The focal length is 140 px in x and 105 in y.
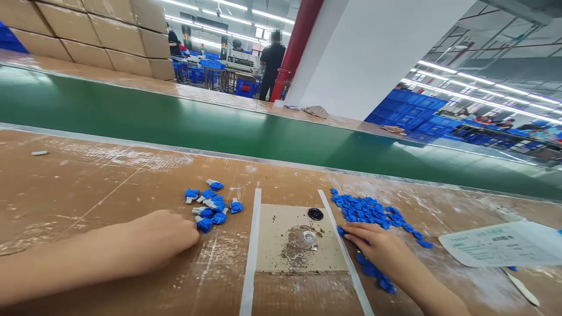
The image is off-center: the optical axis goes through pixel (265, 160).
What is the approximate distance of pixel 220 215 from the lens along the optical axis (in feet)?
0.859

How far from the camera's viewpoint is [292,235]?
0.272 metres

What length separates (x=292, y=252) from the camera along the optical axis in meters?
0.245

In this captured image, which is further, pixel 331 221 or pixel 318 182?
pixel 318 182

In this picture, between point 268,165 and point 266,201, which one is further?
point 268,165

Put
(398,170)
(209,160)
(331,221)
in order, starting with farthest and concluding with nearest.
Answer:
(398,170)
(209,160)
(331,221)

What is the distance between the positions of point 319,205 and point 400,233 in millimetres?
211

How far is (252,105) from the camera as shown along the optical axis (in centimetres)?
100.8

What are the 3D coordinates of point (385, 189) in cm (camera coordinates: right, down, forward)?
(40.3, 12.8, 47.0)

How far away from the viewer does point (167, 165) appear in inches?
14.28

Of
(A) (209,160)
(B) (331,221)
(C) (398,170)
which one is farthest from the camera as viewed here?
(C) (398,170)

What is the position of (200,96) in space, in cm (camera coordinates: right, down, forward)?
(-43.0, -56.2, 93.0)

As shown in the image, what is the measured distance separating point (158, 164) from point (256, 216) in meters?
0.301

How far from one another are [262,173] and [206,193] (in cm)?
17.0

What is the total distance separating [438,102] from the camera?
1392mm

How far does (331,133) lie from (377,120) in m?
0.964

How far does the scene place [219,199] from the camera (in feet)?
0.960

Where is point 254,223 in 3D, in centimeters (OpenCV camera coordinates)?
(-2.0, 16.6, 28.0)

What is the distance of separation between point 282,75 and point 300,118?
3.236 ft

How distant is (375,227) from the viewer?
258 millimetres

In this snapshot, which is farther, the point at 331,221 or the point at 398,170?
the point at 398,170

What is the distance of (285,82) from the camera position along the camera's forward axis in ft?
5.521

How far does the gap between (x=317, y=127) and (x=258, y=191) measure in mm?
1322
